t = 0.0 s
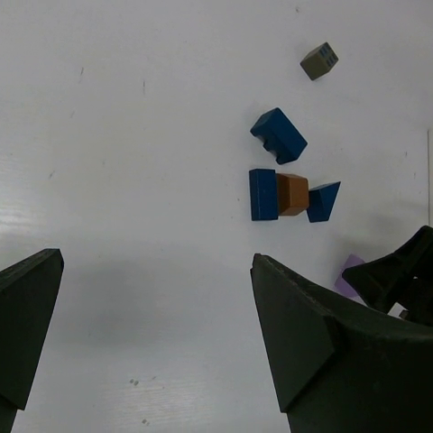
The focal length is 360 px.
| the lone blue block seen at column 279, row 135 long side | 65 millimetres |
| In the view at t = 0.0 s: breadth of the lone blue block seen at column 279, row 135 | 40 millimetres |
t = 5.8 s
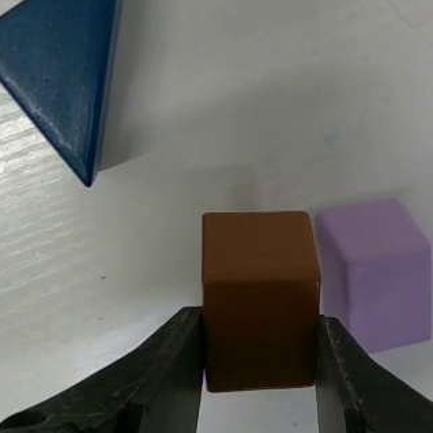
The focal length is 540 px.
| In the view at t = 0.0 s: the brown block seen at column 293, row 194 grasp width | 36 millimetres |
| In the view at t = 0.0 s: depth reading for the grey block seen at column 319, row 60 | 442 millimetres |
